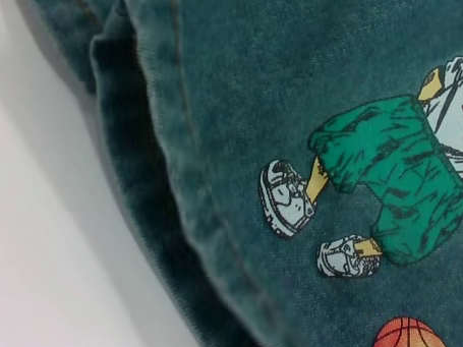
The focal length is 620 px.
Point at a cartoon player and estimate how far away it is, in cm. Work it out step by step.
Location: (446, 145)
Opposite edges: (376, 102), (461, 219)
Span in pixels = sqrt((461 - 376)^2 + (219 - 102)^2) = 145 px
True span: about 5.5 cm
Depth = focal length * true span / span in pixels = 620 * 5.5 / 145 = 23.5 cm
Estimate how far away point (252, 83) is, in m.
0.208
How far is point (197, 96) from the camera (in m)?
0.196
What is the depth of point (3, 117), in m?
0.178
